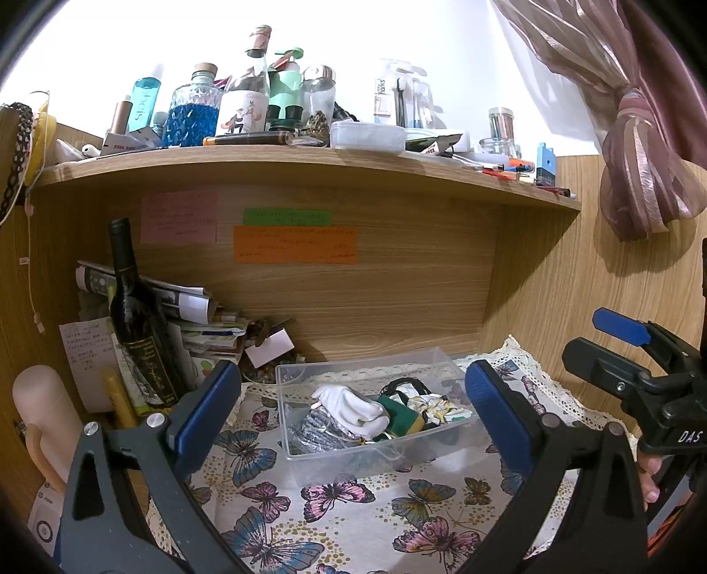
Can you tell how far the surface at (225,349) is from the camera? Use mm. 334 millimeters
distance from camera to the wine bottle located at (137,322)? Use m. 0.227 meters
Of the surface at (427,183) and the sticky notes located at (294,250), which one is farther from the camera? the sticky notes located at (294,250)
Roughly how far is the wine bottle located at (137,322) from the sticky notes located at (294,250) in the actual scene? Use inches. 10.7 inches
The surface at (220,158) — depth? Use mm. 187 millimeters
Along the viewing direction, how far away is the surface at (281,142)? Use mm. 197 millimeters
